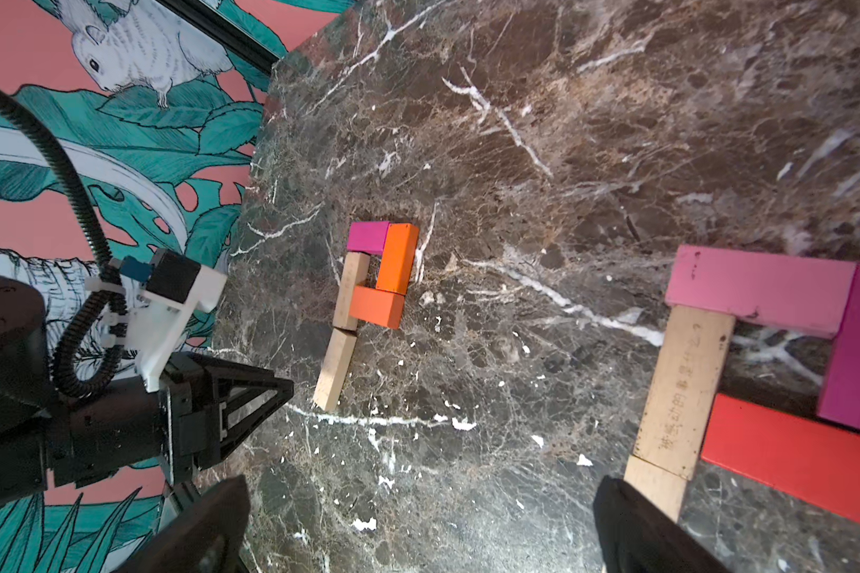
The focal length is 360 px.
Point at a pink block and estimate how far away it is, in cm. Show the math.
Location: (783, 292)
Opposite edges: (753, 322), (765, 253)
Size in the image = sqrt((765 - 753)^2 + (322 - 253)^2) = 70 px
Real size: about 3.0 cm
Distance from the camera = focal length * real size / size in the image = 360 * 3.0 / 70 = 15.4 cm
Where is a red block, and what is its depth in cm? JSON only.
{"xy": [744, 448], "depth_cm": 15.4}
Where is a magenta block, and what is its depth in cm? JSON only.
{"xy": [367, 235], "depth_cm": 36.2}
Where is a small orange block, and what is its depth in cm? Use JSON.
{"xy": [378, 307], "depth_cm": 33.1}
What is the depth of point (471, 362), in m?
0.272
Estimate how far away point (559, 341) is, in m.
0.230
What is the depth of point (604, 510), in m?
0.091
